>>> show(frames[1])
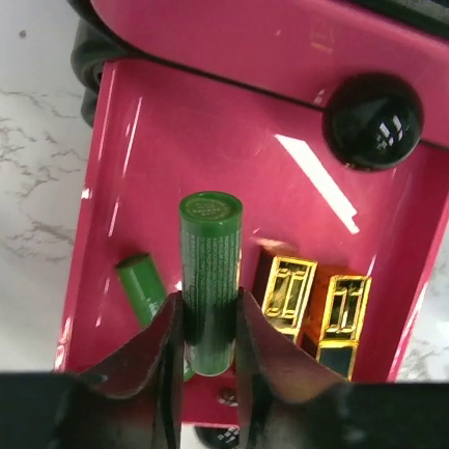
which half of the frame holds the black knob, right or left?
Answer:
Right.
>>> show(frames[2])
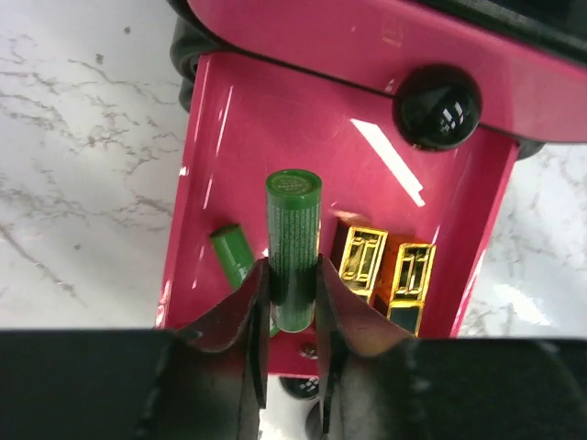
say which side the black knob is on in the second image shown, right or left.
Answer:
Right.
